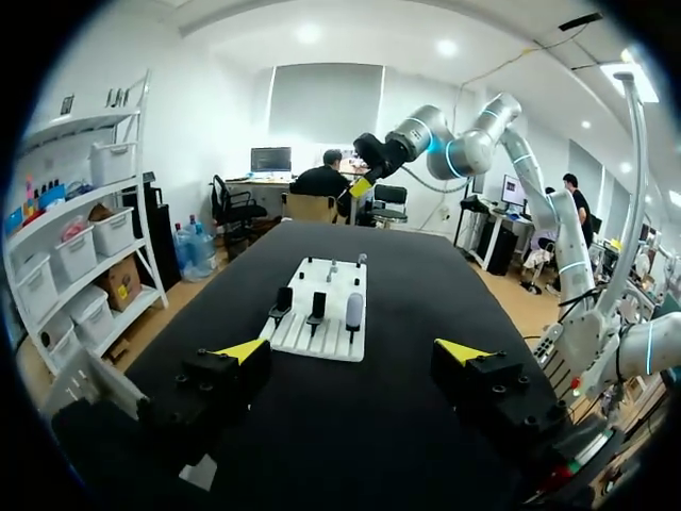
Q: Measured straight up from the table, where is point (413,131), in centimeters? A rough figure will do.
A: 35 cm
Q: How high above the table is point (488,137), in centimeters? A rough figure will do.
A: 38 cm
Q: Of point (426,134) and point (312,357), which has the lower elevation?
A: point (312,357)
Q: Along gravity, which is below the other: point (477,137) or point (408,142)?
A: point (408,142)
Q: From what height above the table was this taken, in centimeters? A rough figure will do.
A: 25 cm
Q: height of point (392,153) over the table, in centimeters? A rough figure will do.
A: 28 cm
